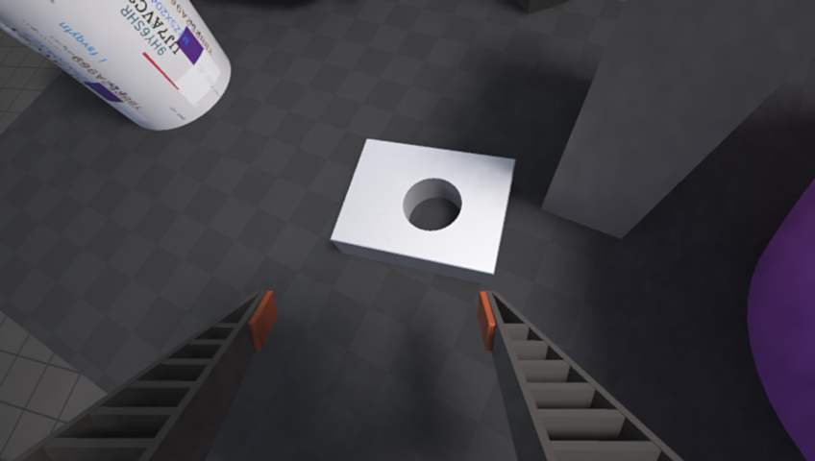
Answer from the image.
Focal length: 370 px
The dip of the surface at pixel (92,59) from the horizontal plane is 89°.
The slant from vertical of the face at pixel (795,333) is 17°.
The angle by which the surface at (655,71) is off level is 90°.
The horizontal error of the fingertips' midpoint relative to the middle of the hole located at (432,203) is 5.9 cm.
